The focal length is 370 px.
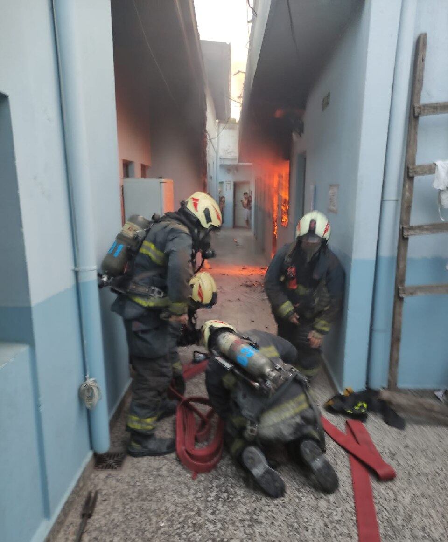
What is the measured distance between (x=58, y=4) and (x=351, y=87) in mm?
2428

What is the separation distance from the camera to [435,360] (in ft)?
11.3

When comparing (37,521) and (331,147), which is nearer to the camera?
(37,521)

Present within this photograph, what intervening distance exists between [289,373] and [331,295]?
1.34 meters

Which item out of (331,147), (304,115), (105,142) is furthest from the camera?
(304,115)

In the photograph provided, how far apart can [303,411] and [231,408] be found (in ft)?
1.58

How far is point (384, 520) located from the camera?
2.18 meters

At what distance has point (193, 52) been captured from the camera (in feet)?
19.3

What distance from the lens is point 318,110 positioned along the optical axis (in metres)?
4.79

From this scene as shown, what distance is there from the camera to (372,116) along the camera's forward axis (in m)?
2.98

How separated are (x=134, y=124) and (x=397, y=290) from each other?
4.90 meters

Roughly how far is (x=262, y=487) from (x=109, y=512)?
3.07 ft

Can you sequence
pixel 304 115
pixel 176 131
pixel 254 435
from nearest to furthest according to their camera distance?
1. pixel 254 435
2. pixel 304 115
3. pixel 176 131

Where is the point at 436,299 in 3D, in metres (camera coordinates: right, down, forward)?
(1.90, 0.26, 3.31)

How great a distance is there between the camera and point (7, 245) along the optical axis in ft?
5.72

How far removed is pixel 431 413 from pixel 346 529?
4.72 feet

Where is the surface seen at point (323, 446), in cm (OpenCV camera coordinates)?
(66, 116, 246)

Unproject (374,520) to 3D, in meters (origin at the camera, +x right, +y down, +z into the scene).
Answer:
(0.87, 1.45, 2.15)

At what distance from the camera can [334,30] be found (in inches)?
145

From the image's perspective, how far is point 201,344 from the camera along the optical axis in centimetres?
456

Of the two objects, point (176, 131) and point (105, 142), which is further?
point (176, 131)

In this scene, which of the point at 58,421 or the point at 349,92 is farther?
the point at 349,92

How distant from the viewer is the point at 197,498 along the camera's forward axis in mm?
2332
